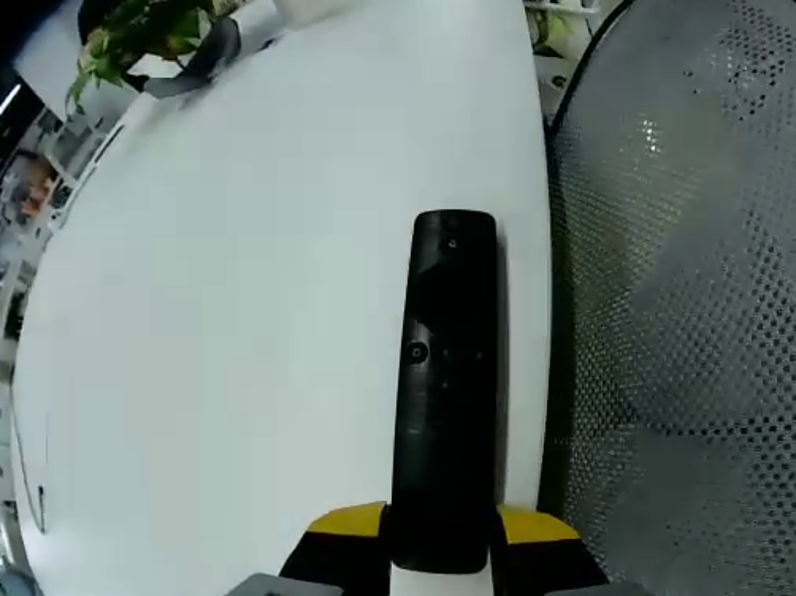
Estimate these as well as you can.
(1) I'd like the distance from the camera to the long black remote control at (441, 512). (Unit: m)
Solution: 0.107
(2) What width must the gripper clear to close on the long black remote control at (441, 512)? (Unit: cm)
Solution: 3.5
